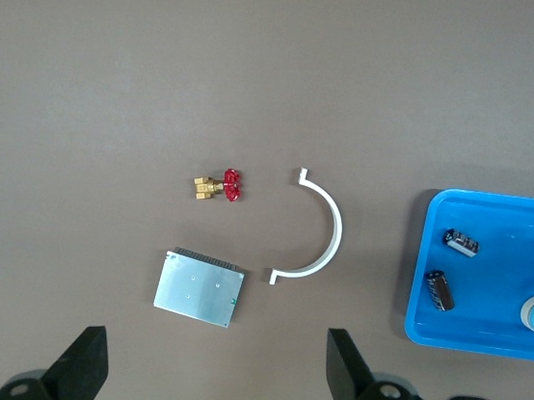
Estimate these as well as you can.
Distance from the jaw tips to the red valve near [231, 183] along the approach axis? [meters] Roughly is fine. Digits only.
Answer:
0.42
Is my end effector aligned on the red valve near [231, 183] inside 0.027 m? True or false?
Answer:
false
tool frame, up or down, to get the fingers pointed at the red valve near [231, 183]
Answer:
up
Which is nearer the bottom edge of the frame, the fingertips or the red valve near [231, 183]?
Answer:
the fingertips
